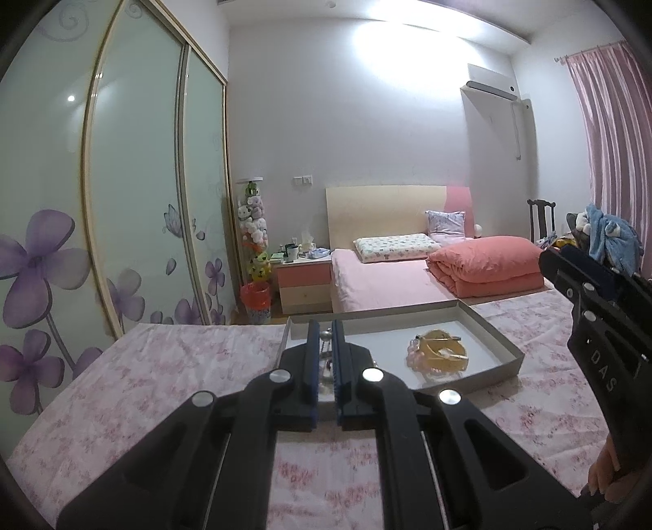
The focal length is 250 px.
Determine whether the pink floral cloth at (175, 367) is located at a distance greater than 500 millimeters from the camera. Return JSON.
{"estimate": false}

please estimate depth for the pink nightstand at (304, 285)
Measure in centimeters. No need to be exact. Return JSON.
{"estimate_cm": 203}

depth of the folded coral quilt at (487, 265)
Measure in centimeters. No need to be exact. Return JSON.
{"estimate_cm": 109}

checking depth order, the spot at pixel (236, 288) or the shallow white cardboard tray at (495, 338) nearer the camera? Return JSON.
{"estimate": "shallow white cardboard tray at (495, 338)"}

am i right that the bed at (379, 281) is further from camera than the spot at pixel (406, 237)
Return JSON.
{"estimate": false}

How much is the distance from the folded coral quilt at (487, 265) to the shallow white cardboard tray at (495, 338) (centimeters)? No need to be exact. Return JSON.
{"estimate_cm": 97}

